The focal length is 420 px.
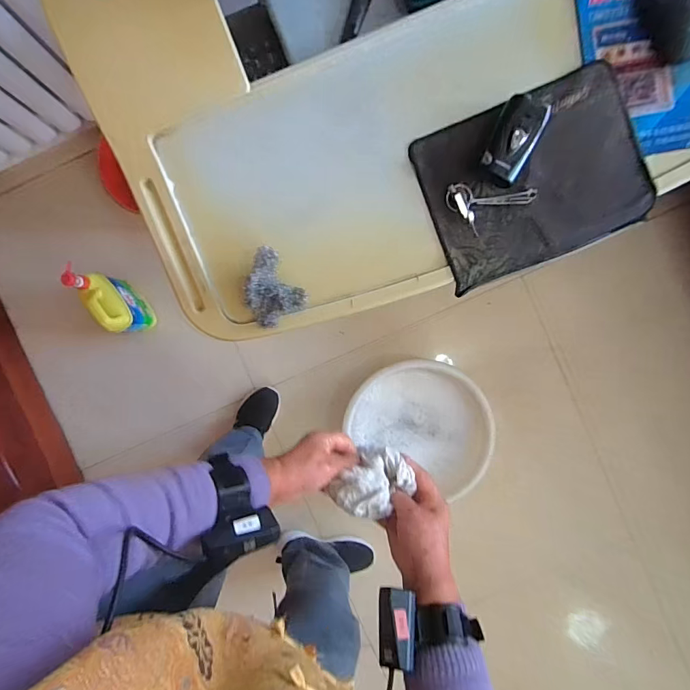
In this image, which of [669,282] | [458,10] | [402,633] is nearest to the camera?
[402,633]

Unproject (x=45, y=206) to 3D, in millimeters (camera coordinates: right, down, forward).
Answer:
(-838, -387, 1152)

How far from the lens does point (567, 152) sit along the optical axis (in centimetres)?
51.1

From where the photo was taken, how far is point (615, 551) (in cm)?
120.9

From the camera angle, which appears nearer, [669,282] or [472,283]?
[472,283]

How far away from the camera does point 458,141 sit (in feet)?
1.656

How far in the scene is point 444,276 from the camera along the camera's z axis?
51.2 centimetres

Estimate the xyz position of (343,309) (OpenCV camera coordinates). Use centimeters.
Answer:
(-0.3, -4.2, 51.2)

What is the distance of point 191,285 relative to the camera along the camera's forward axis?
50.5cm

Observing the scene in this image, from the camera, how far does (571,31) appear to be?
1.645 feet

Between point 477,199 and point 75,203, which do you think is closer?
point 477,199

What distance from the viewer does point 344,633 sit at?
0.729m

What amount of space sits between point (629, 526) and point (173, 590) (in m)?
1.232

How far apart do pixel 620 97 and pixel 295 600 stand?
0.899 m

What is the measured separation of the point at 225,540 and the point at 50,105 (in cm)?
98.5

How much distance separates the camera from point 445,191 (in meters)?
0.509

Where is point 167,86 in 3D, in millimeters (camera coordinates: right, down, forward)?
(-203, -293, 480)

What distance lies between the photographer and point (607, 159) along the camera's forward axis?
50.8 cm

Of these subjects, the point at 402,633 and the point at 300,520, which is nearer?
the point at 402,633

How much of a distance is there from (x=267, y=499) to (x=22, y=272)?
1189mm

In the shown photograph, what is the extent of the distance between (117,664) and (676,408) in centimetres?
136.4

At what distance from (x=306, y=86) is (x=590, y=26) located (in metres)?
0.326

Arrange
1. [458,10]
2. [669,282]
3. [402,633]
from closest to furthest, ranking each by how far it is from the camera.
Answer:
1. [402,633]
2. [458,10]
3. [669,282]
